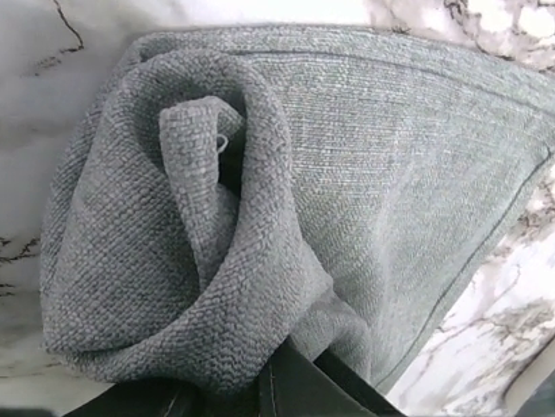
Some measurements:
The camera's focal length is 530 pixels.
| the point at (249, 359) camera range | 0.094 meters |
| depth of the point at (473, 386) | 0.390 meters |
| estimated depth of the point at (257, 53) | 0.123 meters |
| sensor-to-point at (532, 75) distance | 0.192 meters |
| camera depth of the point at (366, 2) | 0.134 meters |
